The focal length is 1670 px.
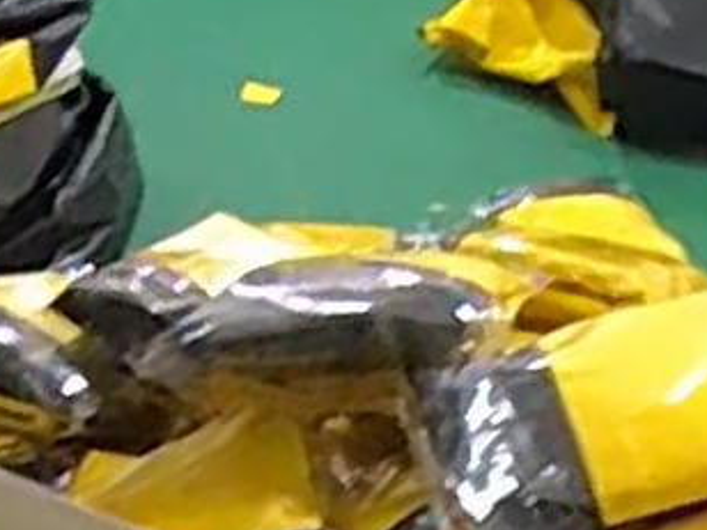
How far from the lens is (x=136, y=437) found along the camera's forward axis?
157.3 cm

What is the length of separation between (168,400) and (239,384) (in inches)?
10.39

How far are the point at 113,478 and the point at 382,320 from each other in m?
0.278

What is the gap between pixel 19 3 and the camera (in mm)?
1472

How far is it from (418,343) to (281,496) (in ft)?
0.515

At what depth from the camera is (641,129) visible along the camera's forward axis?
9.582ft

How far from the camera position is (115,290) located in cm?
159.5

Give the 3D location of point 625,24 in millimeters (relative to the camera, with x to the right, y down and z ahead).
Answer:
(450, -399, 2792)

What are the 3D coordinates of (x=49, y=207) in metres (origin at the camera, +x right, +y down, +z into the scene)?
(-0.388, -0.073, 2.115)

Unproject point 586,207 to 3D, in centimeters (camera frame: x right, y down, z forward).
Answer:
(33.3, -8.2, 240.7)

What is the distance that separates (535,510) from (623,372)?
138 mm

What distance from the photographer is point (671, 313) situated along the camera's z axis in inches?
48.74

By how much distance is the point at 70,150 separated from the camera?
7.127 ft

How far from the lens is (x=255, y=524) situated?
124.6cm

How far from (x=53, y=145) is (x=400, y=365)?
3.316ft

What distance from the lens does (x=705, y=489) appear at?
105.6cm

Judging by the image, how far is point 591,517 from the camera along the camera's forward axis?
105.9 centimetres
